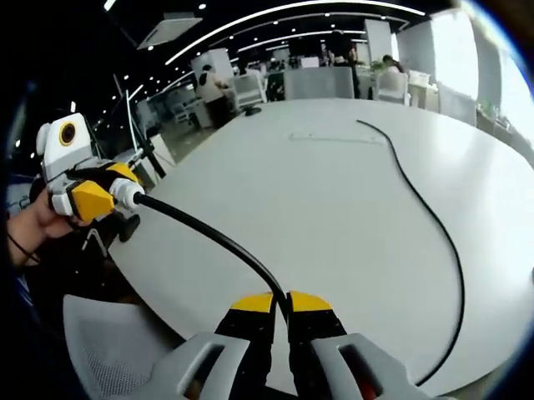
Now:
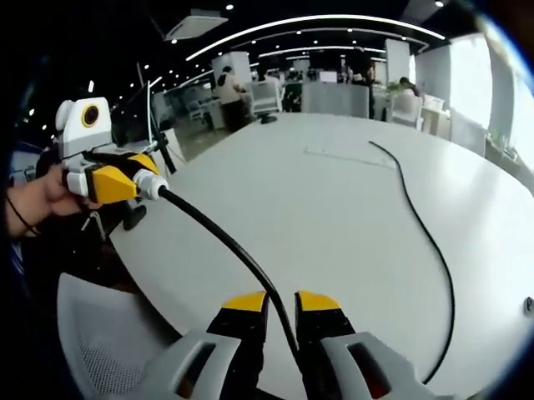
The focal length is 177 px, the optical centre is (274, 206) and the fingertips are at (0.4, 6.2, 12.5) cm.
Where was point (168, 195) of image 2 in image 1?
[147, 201]
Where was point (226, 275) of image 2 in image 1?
[225, 274]
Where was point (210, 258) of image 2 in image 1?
[207, 259]
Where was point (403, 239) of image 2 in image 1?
[401, 215]
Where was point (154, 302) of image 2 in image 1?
[157, 310]
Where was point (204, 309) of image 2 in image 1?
[208, 311]
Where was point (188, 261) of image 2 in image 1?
[185, 264]
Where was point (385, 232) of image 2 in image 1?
[382, 210]
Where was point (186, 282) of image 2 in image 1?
[185, 285]
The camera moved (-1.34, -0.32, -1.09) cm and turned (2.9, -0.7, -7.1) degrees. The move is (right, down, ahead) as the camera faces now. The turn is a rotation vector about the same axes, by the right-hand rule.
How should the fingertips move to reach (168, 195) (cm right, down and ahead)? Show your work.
In image 1: (147, 201)
Lens distortion: too large to triangulate
Estimated depth ≈ 10.1 cm
Right of the camera ≈ -7.0 cm
Down from the camera ≈ -0.7 cm
Offset = (right, down, depth) - fingertips = (-7.0, -0.7, 10.1) - (0.4, 6.2, 12.5) = (-7.4, -6.9, -2.4) cm
Would closing now pinch that exact spot? no
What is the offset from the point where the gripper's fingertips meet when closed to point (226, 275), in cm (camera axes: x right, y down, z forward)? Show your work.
In image 1: (225, 274)
Lens distortion: too large to triangulate
Estimated depth ≈ 26.5 cm
Right of the camera ≈ -7.9 cm
Down from the camera ≈ 11.2 cm
Offset = (right, down, depth) - fingertips = (-7.9, 11.2, 26.5) - (0.4, 6.2, 12.5) = (-8.3, 5.0, 14.0) cm
Would closing now pinch that exact spot? no
